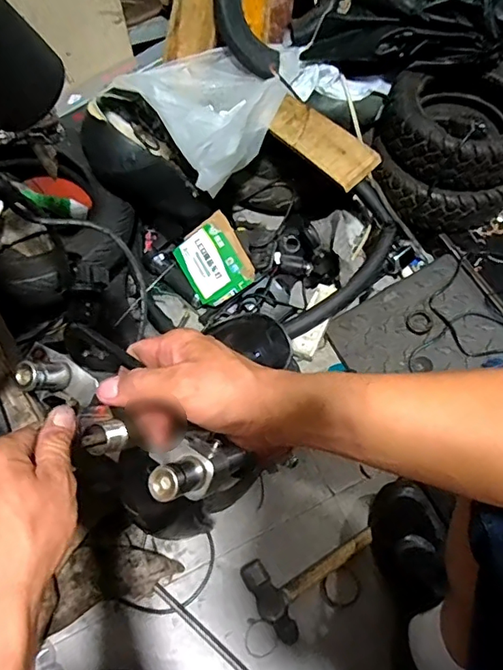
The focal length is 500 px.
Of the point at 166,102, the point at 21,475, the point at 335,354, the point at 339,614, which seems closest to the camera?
the point at 21,475

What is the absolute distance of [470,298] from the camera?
0.843m

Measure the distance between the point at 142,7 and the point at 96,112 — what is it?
0.871 feet

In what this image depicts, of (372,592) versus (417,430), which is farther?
(372,592)

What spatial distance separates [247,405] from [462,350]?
597mm

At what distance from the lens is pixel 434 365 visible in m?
0.833

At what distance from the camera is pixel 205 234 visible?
88.4 centimetres

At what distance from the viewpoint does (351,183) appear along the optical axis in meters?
0.729

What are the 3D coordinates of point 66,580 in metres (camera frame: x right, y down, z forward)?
(-0.251, 0.334, 0.686)

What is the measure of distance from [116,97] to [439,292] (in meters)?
0.655

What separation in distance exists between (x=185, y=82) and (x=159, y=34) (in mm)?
149

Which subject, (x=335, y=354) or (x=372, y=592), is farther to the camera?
(x=335, y=354)

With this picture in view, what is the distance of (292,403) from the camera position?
1.094 ft

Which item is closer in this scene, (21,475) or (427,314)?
(21,475)

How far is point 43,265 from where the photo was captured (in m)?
0.789

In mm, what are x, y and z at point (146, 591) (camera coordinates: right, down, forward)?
(-146, 356, 701)

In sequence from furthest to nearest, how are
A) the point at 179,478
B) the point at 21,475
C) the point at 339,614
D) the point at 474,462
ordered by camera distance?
1. the point at 339,614
2. the point at 179,478
3. the point at 21,475
4. the point at 474,462

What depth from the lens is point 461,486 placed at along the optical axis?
1.015 ft

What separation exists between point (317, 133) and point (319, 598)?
0.688 metres

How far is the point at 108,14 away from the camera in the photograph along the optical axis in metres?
0.871

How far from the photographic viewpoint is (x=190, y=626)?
0.685 metres

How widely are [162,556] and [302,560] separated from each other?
20.2cm

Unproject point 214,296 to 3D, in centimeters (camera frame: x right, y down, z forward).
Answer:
(-6.4, -6.6, 87.1)
